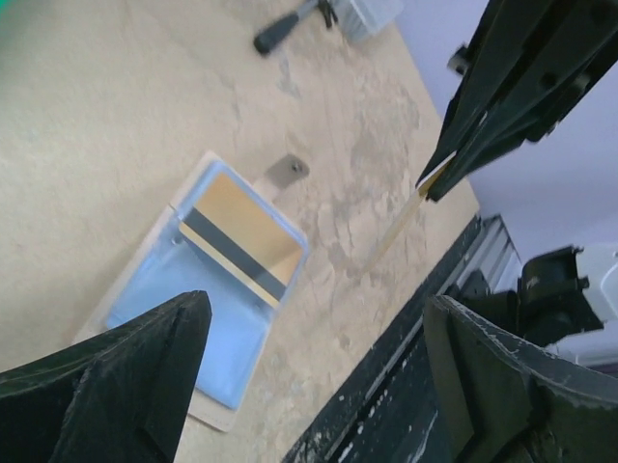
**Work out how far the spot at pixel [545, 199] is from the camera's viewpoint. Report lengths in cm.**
67.1 cm from the camera.

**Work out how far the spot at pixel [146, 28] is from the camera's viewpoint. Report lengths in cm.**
30.2 cm from the camera.

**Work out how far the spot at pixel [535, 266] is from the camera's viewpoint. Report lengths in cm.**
43.8 cm from the camera.

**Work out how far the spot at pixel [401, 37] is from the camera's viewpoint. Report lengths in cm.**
66.0 cm from the camera.

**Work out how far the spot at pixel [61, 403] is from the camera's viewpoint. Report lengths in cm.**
7.1 cm from the camera.

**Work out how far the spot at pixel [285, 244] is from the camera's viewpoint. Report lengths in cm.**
30.6 cm from the camera.

